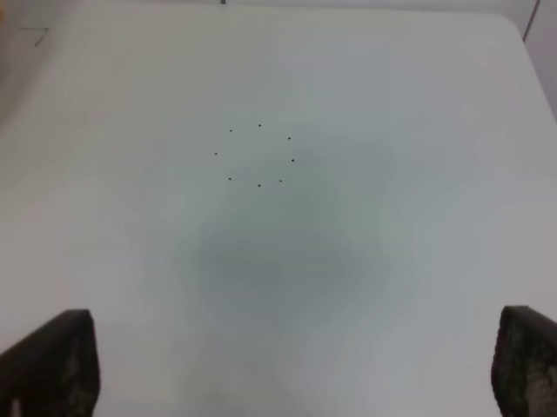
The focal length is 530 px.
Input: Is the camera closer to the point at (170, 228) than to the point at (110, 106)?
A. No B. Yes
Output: B
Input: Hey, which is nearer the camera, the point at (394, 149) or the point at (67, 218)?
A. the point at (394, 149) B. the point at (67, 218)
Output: B
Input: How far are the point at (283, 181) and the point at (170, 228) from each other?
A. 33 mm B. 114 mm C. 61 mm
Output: B
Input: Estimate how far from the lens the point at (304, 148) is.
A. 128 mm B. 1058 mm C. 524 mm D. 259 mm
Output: C
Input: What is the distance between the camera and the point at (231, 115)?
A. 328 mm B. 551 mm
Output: B
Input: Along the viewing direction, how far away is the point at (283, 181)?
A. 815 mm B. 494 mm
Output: B
